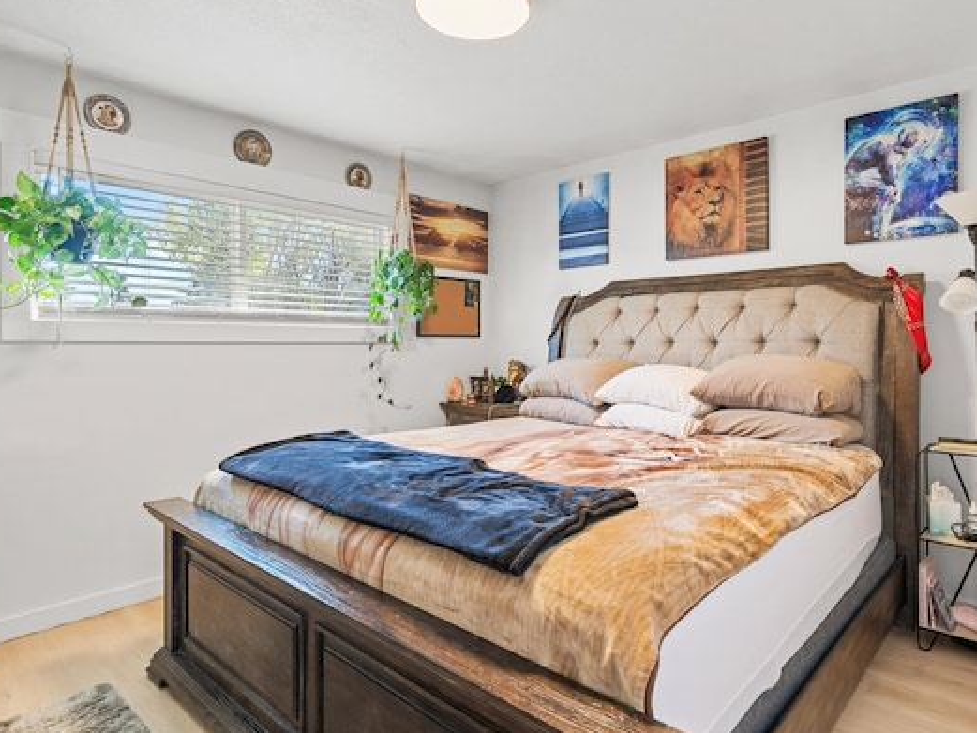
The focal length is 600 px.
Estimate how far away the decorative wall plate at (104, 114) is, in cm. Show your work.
Edges: (82, 114), (130, 115)
Real size ≈ 21.6 cm
Size in the image = √((130 - 82)² + (115 - 114)²) = 48 px
Depth = focal length · real size / size in the image = 600 · 21.6 / 48 = 270.0 cm
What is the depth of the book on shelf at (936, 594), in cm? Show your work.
Edges: (931, 557), (932, 629)
Real size ≈ 27.8 cm
Size in the image = √((932 - 931)² + (629 - 557)²) = 72 px
Depth = focal length · real size / size in the image = 600 · 27.8 / 72 = 231.7 cm
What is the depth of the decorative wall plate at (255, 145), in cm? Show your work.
Edges: (232, 148), (272, 148)
Real size ≈ 21.3 cm
Size in the image = 272 - 232 = 40 px
Depth = focal length · real size / size in the image = 600 · 21.3 / 40 = 319.5 cm
